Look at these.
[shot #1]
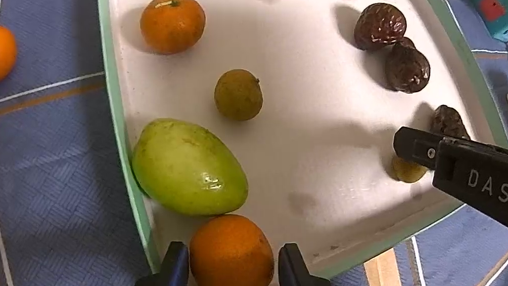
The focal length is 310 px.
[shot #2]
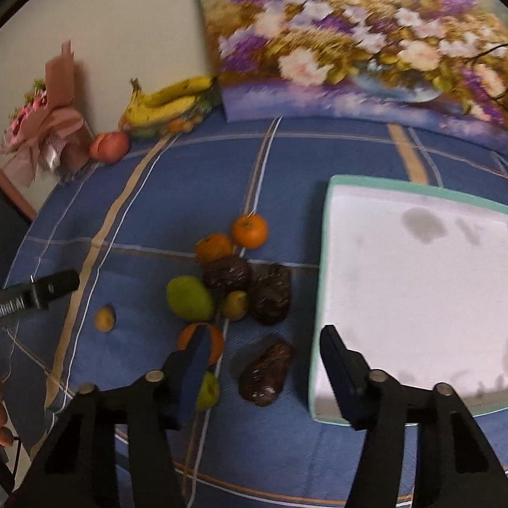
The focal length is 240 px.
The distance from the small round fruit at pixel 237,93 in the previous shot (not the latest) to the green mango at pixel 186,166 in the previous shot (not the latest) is 5 cm.
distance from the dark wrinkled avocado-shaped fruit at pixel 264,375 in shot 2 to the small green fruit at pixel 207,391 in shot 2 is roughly 4 cm
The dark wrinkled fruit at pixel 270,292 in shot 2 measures 4 cm across.
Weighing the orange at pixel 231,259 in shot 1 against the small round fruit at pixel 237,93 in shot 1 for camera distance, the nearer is the orange.
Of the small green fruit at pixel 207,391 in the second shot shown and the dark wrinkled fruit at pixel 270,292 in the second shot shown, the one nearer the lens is the small green fruit.
